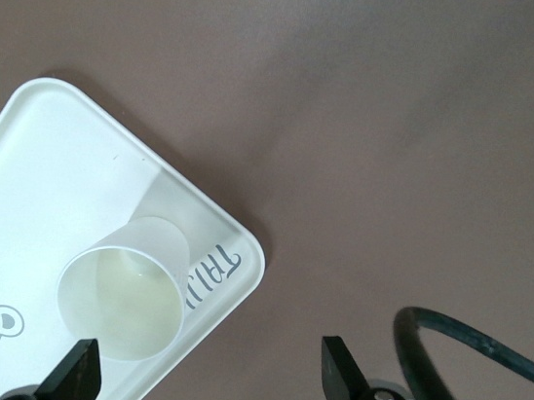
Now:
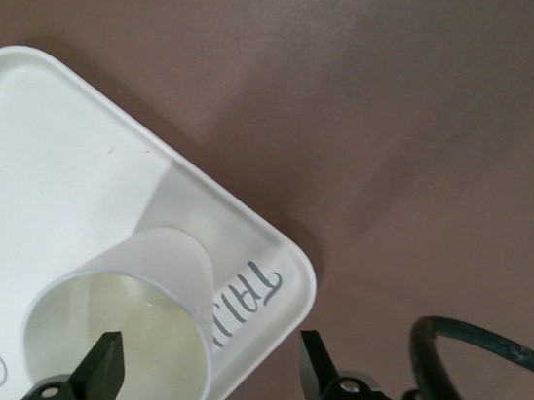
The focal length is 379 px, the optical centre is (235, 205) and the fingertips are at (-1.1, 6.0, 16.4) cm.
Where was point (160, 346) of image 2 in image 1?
[148, 304]
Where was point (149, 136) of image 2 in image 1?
[144, 148]
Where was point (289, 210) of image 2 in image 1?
[249, 207]
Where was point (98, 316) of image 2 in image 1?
[104, 281]
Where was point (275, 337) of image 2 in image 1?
[233, 302]
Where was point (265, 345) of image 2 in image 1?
[226, 308]
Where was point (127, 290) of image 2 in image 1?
[124, 263]
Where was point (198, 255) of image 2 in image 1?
[178, 238]
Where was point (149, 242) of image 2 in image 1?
[142, 228]
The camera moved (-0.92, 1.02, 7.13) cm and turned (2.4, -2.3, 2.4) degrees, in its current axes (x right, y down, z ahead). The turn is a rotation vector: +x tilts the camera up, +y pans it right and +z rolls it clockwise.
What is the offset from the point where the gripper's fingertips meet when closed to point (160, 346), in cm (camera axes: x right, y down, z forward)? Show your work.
In image 1: (148, 304)
Lens distortion: small, but the point shifts too little to triangulate reliably
Estimated depth ≈ 19.4 cm
Right of the camera = (x - centre x) * depth / focal length = (160 - 235) * 19.4 / 379 = -3.8 cm
Down from the camera = (y - centre y) * depth / focal length = (346 - 205) * 19.4 / 379 = 7.2 cm
From the fingertips = (right, down, depth) - fingertips = (-3.8, 7.2, 19.4) - (-1.1, 6.0, 16.4) = (-2.7, 1.2, 3.0) cm
Would closing now pinch that exact spot? no
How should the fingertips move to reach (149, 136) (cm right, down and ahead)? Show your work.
In image 1: (144, 148)
Lens distortion: small
Corrected for the turn = (144, 148) rotated by (-2.4, 2.3, -2.4) degrees = (158, 168)
Parallax in y = 168 - 136 = 32 px
Pixels from centre = 168 - 205 = -37 px
Depth = (focal length * move down - pixels from centre * move ahead) / parallax = (379 * 1.02 - (-37) * 7.13) / 32 = (386.58 - (-263.81)) / 32 = 650.39 / 32 = 20.3 cm
Right of the camera = (x - centre x) * depth / focal length = (149 - 235) * 20.3 / 379 = -4.6 cm
Down from the camera = (y - centre y) * depth / focal length = (136 - 205) * 20.3 / 379 = -3.7 cm
From the fingertips = (right, down, depth) - fingertips = (-4.6, -3.7, 20.3) - (-1.1, 6.0, 16.4) = (-3.5, -9.7, 3.9) cm
Would closing now pinch that exact spot? no
